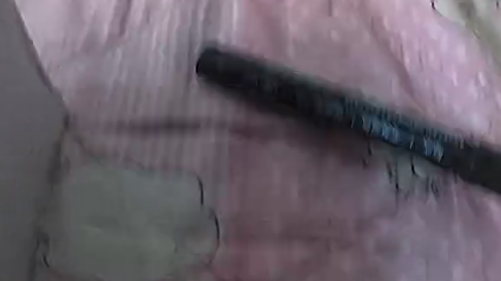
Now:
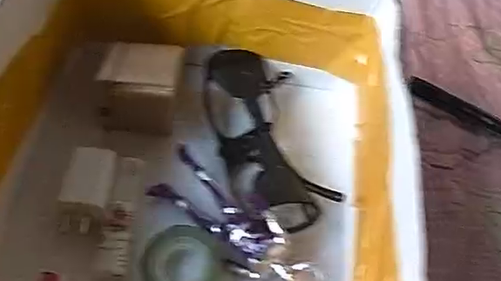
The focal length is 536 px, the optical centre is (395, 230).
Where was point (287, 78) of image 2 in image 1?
out of view
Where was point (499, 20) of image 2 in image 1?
out of view
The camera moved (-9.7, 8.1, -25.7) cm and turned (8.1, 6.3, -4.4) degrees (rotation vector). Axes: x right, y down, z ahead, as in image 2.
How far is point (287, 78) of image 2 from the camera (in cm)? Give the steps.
In image 1: out of view, so can't triangulate
Depth: about 38.2 cm
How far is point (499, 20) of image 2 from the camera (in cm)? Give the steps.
In image 1: out of view, so can't triangulate
Depth: about 53.9 cm
